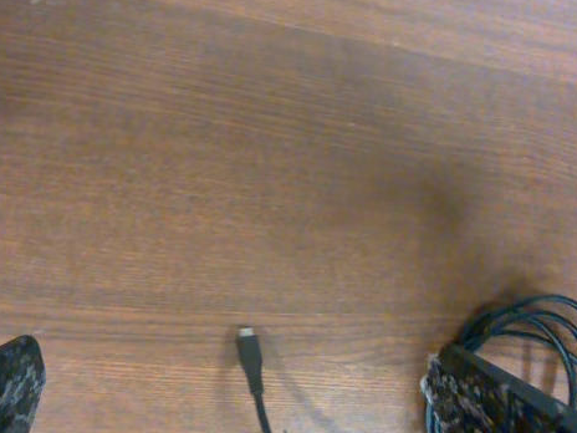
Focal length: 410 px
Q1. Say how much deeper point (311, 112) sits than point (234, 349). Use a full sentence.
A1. The depth of point (311, 112) exceeds that of point (234, 349) by 62 millimetres.

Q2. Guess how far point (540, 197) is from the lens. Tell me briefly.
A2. The range from the camera to point (540, 197) is 394 millimetres.

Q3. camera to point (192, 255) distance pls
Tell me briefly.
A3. The camera is separated from point (192, 255) by 288 millimetres.

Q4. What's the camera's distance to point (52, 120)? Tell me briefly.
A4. The image puts point (52, 120) at a depth of 280 millimetres.

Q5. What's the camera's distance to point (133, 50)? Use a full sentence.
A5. In this image, the depth of point (133, 50) is roughly 310 millimetres.

